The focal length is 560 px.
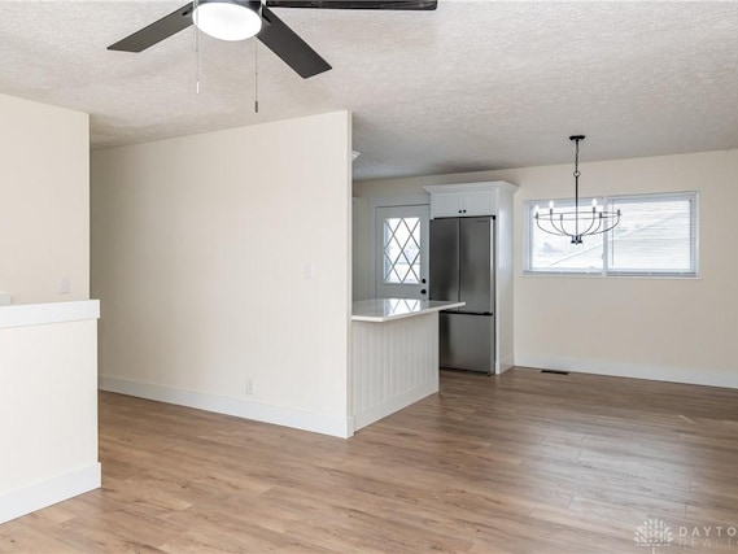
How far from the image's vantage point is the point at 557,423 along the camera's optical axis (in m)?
4.41

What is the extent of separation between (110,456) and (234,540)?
1.53 meters

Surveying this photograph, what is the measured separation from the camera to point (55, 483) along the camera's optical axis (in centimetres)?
291

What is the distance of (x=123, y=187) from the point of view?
5331 mm

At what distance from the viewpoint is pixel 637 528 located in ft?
8.79

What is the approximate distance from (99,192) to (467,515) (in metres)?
4.67

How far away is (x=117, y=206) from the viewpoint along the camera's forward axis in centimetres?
539

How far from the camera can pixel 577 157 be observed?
19.2ft

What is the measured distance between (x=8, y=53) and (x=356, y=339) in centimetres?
277

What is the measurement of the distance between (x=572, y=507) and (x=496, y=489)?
41cm

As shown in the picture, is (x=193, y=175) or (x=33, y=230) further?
(x=193, y=175)

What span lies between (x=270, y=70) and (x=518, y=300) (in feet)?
14.9

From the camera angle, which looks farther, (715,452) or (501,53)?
(715,452)

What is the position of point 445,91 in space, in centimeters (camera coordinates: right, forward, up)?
(48, 352, 117)

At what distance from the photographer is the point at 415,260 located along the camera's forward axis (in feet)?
24.3

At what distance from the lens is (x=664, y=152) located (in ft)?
18.5

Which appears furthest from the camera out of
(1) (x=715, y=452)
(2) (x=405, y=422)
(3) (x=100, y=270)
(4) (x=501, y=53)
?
(3) (x=100, y=270)

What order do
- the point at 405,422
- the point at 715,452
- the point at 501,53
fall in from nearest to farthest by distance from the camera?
the point at 501,53 → the point at 715,452 → the point at 405,422

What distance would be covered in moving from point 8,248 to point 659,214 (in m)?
6.02

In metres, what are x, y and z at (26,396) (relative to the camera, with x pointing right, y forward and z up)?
(-1.72, 2.78, -0.60)

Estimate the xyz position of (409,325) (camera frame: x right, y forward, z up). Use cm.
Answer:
(36, 501, -43)

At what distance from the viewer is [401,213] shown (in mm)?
7509
